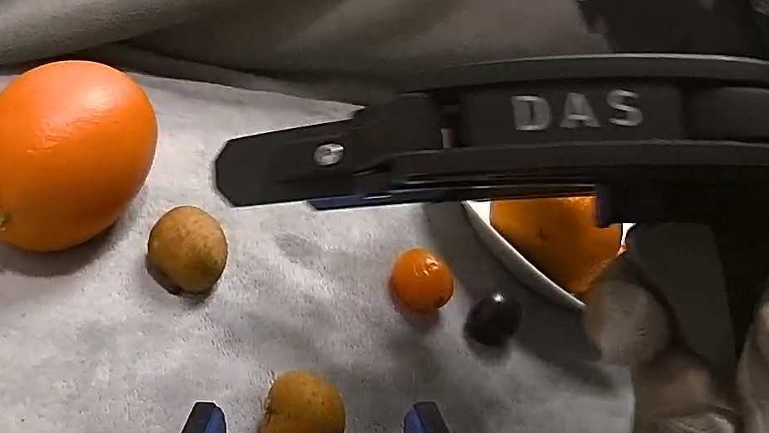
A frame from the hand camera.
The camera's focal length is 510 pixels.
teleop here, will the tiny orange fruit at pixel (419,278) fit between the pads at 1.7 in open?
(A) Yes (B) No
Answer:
(A) Yes
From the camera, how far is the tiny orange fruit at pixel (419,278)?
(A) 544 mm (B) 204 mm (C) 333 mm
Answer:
(B) 204 mm
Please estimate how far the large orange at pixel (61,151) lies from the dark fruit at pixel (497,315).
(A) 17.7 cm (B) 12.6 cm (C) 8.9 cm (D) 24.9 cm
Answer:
(A) 17.7 cm
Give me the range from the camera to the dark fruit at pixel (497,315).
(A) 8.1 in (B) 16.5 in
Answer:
(A) 8.1 in
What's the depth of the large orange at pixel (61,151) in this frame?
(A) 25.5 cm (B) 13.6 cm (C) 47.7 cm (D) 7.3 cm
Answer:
(B) 13.6 cm
